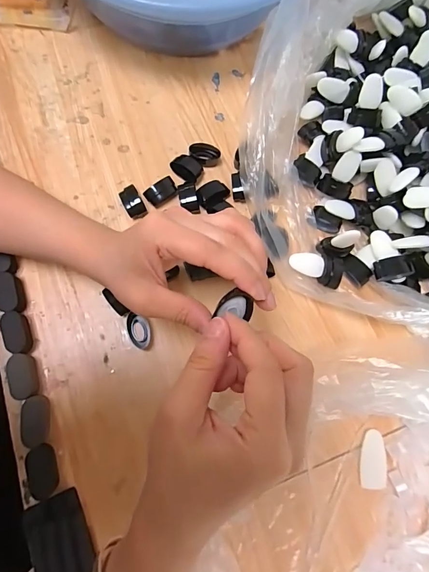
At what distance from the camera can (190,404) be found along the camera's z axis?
0.633 ft

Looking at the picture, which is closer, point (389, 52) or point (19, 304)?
point (19, 304)

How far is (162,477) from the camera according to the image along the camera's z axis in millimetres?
189

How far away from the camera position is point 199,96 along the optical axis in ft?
1.336

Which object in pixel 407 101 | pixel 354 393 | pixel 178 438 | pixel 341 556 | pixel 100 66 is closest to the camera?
pixel 178 438

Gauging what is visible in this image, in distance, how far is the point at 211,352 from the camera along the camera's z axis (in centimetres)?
20.2

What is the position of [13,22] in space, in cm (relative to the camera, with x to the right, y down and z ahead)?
(-24.6, -32.3, 39.4)

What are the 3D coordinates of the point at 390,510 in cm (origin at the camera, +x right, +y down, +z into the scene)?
(14.4, 18.1, 33.3)

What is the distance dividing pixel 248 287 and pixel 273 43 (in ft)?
0.827

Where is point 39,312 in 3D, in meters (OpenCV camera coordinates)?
(-0.166, 0.021, 0.338)

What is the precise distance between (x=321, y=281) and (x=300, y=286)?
0.080 ft

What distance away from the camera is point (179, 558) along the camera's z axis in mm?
201

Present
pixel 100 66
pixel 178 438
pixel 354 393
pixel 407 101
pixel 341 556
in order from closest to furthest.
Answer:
pixel 178 438, pixel 354 393, pixel 341 556, pixel 407 101, pixel 100 66

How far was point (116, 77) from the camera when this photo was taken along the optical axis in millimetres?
401

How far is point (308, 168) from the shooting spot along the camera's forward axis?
0.377 metres

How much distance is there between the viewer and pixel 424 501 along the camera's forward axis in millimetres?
334

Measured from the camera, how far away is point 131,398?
330 millimetres

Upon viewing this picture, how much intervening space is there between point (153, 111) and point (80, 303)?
234 millimetres

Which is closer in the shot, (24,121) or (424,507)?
(424,507)

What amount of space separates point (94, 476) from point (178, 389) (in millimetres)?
175

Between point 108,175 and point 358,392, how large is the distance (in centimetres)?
31.0

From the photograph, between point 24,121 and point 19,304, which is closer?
point 19,304

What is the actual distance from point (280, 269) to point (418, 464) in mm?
202
